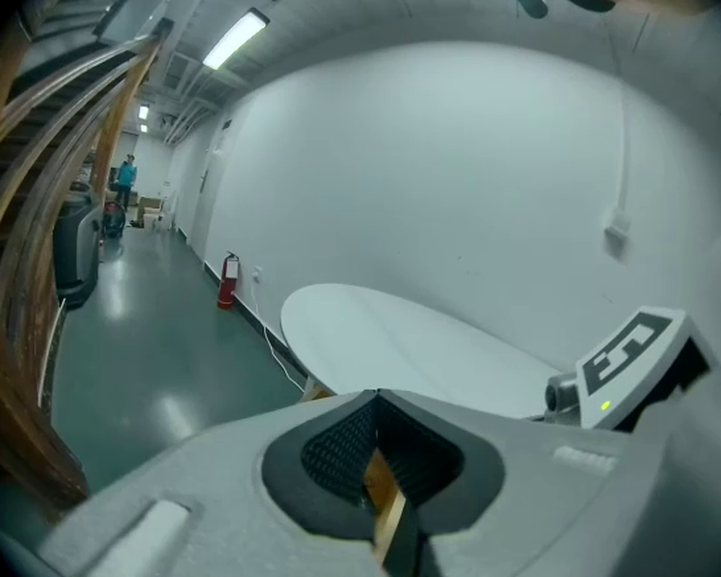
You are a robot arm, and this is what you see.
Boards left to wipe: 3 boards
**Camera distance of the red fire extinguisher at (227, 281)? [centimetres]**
Around 151.1 centimeters.

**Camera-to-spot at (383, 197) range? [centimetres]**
Its depth is about 85.5 centimeters.

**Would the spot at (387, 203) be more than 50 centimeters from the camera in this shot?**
yes

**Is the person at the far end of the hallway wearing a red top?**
No, the top is blue.

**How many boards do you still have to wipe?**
3 boards

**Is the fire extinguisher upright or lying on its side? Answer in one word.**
Upright

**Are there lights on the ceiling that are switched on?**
Yes, they are on.

